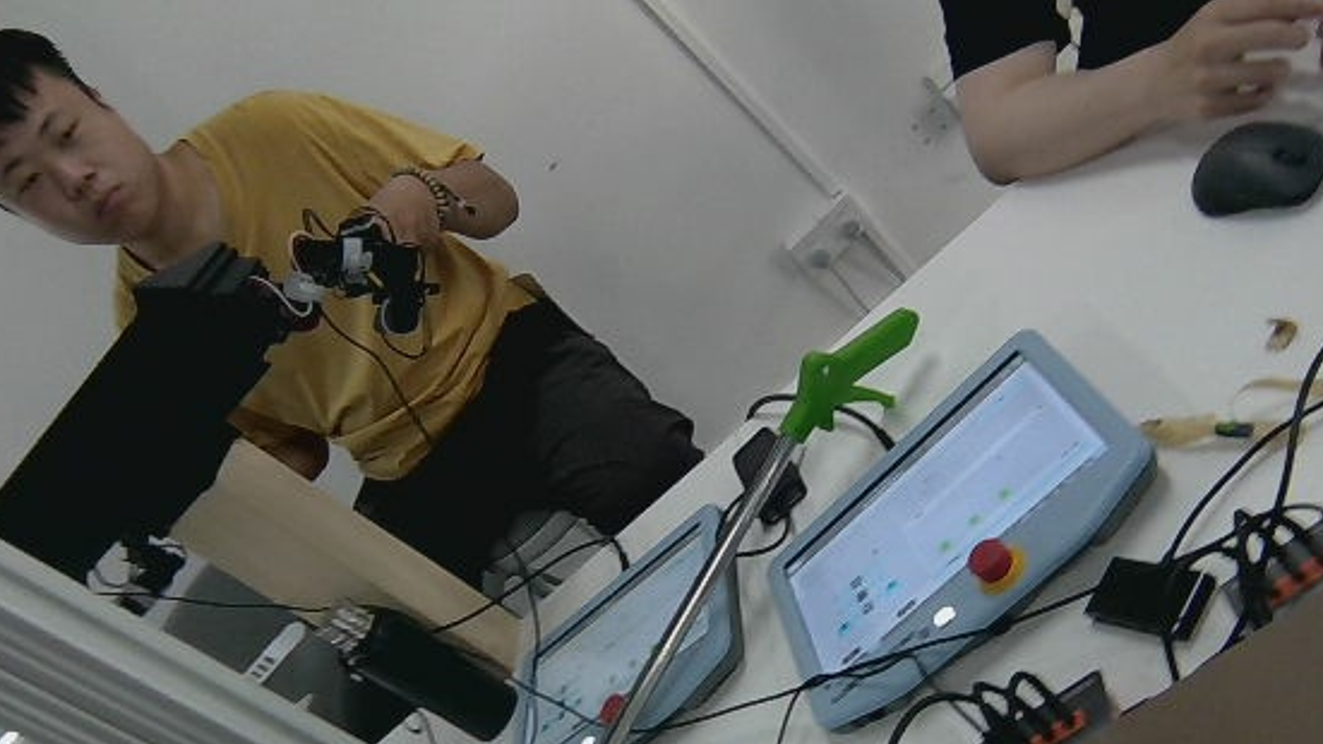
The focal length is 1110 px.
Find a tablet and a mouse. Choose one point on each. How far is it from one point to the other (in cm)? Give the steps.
Tablet: pixel (1024, 469), depth ≈ 79.4 cm
Mouse: pixel (1259, 164), depth ≈ 79.4 cm
Gap across the image ≈ 27.6 cm
Depth gap = 79.4 - 79.4 = 0.0 cm
Total distance = √(gap across the image² + depth gap²) = √(27.6² + 0.0²) = 27.6 cm
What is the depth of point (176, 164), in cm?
145.5
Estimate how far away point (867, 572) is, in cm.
86.3
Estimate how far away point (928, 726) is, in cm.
76.2
